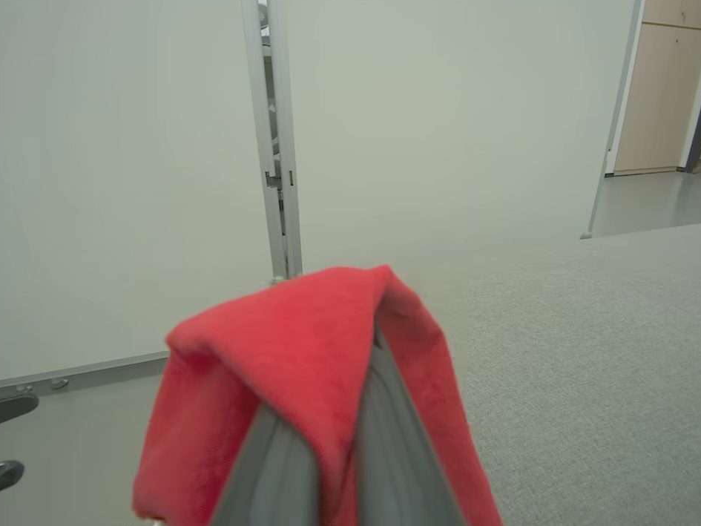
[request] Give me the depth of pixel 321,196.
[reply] 88 centimetres
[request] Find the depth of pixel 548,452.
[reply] 30 centimetres
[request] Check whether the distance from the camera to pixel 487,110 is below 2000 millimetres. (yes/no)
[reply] yes
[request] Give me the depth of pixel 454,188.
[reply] 99 centimetres
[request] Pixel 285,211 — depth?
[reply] 87 centimetres
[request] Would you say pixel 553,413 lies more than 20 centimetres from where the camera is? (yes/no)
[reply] yes
